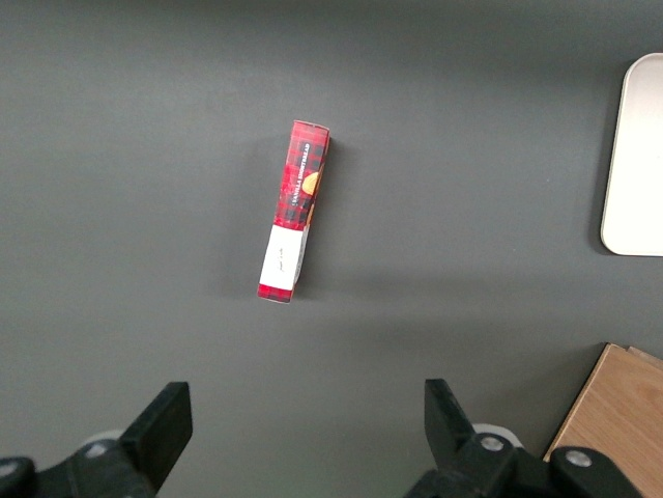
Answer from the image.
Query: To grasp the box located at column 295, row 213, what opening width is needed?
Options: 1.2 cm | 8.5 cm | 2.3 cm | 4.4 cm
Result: 4.4 cm
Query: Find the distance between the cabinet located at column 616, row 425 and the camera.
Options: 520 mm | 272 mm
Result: 520 mm
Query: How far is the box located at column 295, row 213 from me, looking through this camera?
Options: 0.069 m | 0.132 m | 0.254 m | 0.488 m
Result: 0.488 m
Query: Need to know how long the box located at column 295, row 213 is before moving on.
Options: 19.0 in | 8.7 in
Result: 8.7 in
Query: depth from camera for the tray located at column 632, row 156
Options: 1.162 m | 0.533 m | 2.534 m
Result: 0.533 m
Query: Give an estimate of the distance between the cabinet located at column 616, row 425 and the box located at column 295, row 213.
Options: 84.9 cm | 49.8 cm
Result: 49.8 cm
